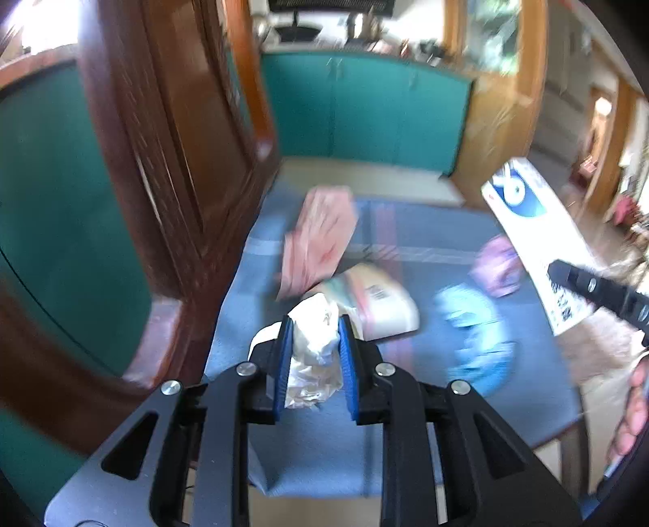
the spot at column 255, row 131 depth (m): 0.32
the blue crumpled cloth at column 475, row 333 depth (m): 0.21
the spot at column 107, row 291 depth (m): 0.37
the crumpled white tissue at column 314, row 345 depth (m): 0.11
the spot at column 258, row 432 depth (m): 0.15
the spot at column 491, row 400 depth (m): 0.16
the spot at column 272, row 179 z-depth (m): 0.33
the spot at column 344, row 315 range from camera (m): 0.12
